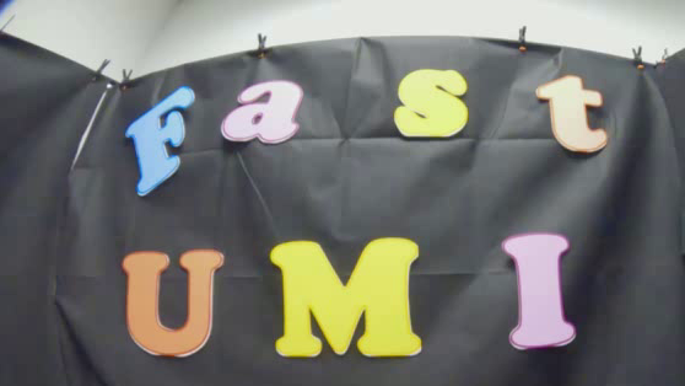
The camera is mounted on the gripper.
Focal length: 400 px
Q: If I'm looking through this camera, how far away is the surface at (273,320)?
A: 871 millimetres
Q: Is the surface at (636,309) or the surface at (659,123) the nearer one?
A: the surface at (636,309)
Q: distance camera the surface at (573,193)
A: 855 millimetres
